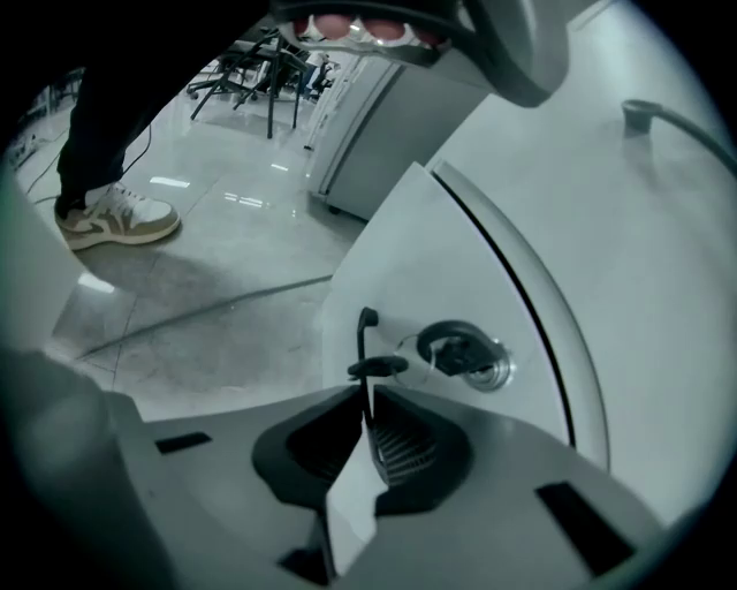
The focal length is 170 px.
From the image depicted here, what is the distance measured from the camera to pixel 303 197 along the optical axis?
1.481 feet

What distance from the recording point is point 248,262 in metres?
0.266

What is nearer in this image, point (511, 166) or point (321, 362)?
point (511, 166)

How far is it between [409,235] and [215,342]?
10.34 inches

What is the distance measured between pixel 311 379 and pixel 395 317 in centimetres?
17.7

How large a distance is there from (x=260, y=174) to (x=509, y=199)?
0.613m

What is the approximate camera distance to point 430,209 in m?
0.109

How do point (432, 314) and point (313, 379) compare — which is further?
point (313, 379)

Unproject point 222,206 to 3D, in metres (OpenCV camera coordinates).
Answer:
(-0.319, -0.196, 0.285)

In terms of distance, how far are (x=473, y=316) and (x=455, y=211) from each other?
0.063 metres

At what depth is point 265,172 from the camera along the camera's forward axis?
42.5 cm

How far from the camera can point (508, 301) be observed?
0.062 meters

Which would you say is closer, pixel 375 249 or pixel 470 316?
pixel 470 316

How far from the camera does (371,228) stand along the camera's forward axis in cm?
18.2

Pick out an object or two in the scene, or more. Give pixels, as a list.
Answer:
- lock (463, 350)

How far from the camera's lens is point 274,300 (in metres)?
0.262

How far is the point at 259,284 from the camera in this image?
260mm

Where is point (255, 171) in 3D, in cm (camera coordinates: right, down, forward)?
(-34.7, -38.2, 40.1)
